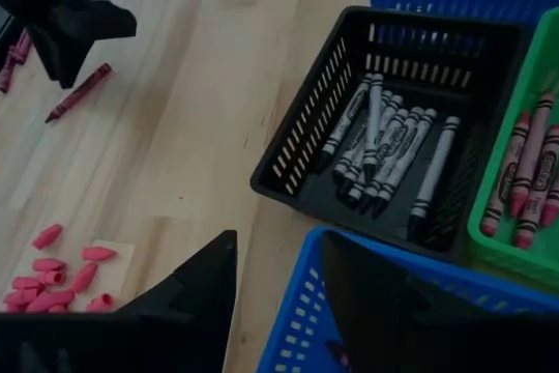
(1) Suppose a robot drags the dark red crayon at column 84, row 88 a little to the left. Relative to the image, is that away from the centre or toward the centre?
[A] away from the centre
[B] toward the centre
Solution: A
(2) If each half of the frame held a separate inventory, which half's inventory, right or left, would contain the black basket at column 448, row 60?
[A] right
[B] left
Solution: A
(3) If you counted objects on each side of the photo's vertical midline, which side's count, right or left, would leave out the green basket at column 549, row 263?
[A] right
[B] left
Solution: B
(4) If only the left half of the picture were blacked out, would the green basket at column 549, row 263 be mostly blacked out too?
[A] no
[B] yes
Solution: A
